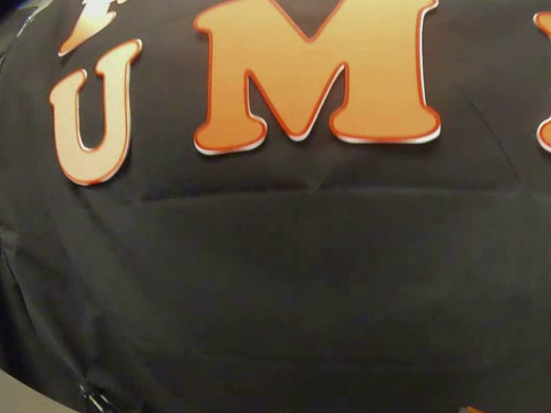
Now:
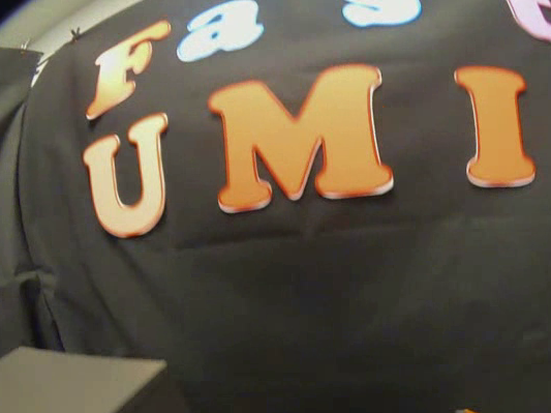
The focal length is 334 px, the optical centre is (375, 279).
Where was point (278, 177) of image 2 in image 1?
[278, 111]
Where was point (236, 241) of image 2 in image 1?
[216, 193]
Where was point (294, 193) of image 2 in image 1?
[298, 132]
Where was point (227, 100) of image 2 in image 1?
[219, 17]
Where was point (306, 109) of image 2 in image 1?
[327, 27]
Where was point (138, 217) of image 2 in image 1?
[99, 162]
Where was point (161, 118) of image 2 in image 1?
[135, 44]
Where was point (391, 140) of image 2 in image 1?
[442, 79]
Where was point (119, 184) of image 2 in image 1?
[81, 124]
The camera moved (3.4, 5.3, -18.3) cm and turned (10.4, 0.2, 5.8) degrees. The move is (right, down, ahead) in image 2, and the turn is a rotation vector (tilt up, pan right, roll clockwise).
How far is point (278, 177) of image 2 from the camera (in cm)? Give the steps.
Same point in image 1: (278, 111)
Lens distortion: too large to triangulate
Depth by eye ≈ 65.5 cm
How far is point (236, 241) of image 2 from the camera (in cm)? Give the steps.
Same point in image 1: (216, 193)
Lens distortion: too large to triangulate
Depth by eye ≈ 69.9 cm
